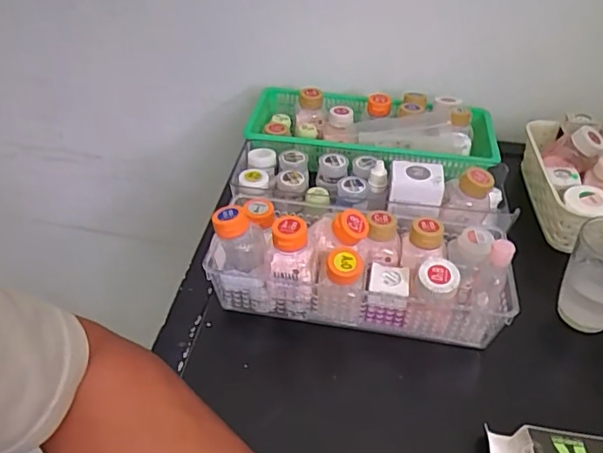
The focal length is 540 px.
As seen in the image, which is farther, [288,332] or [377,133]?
[377,133]

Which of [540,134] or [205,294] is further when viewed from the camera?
[540,134]

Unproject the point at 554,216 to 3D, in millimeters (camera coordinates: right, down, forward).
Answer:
(265, -10, 569)

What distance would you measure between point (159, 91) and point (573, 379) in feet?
2.04

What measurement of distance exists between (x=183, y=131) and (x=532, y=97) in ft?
1.59

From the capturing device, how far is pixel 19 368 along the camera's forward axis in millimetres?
309

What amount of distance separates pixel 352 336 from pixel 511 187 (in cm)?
34.8

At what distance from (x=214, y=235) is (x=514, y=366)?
301 mm

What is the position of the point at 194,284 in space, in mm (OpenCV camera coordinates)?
(-100, 54, 508)

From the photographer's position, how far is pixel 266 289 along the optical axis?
47.1 cm

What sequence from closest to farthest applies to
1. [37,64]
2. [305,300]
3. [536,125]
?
[305,300] < [536,125] < [37,64]

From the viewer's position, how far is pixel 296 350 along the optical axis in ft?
1.58

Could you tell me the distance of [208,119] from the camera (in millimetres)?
779

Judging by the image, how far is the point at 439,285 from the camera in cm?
44.5

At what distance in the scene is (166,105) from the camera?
785 millimetres

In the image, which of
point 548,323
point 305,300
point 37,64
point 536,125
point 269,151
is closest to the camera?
point 305,300

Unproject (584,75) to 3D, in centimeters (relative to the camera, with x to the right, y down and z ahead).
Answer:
(34.3, -18.3, 66.0)

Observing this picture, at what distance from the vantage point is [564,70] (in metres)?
0.66

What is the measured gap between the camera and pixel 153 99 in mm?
780

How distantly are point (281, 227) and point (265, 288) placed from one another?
0.200ft

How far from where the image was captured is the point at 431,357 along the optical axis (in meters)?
0.48

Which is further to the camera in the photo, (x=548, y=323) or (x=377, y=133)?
(x=377, y=133)

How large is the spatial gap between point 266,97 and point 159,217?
0.35m
